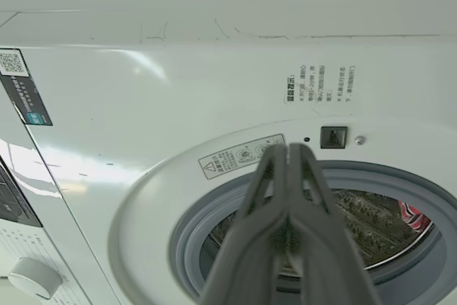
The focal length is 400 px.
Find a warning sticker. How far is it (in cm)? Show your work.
Position in the image: (319, 83)
Endpoints: (284, 82), (355, 86)
Span in the image = √((355 - 284)² + (86 - 82)²) = 71 px
Actual span ≈ 5.1 cm
Distance from the camera = focal length · actual span / span in the image = 400 · 5.1 / 71 = 28.7 cm
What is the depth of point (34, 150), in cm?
32.5
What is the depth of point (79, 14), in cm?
29.5
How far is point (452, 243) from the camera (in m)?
0.429
